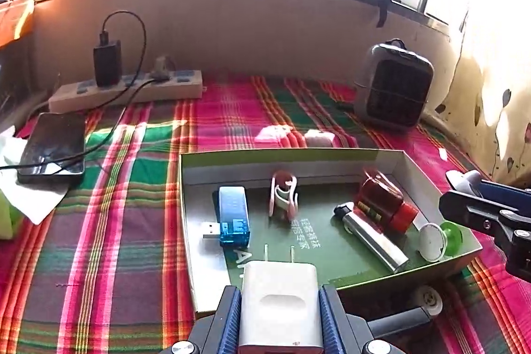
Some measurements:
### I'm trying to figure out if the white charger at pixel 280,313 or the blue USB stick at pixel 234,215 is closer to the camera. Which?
The white charger is closest.

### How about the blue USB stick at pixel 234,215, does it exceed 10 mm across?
Yes.

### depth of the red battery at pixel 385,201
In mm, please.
I'd say 240 mm.

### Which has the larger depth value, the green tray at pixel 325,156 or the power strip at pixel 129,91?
Looks like the power strip.

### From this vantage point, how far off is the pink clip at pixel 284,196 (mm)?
About 243 mm from the camera.

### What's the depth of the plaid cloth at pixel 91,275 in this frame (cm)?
About 17.3 cm.

